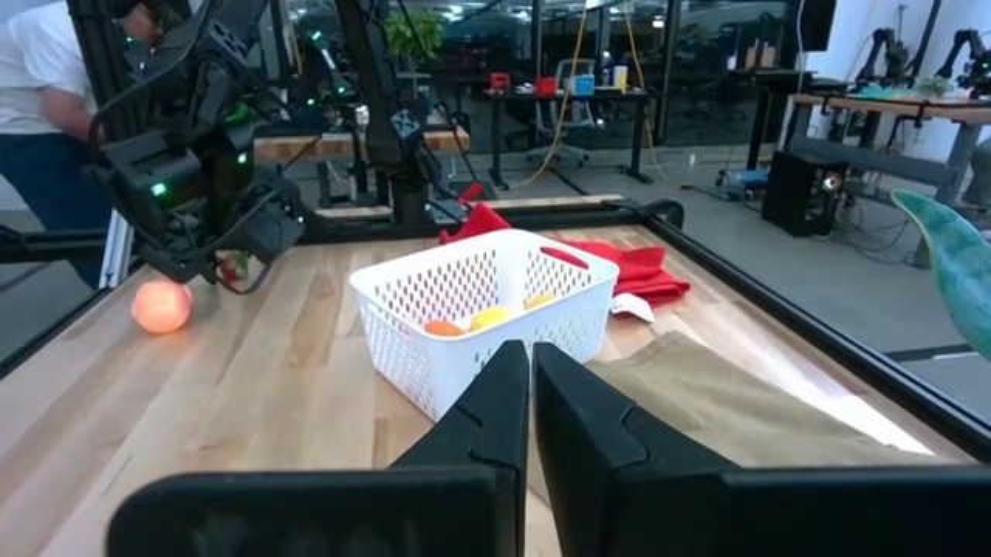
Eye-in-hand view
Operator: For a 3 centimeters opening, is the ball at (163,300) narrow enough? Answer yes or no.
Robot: no
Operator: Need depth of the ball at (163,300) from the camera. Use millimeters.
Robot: It's 491 millimeters away.
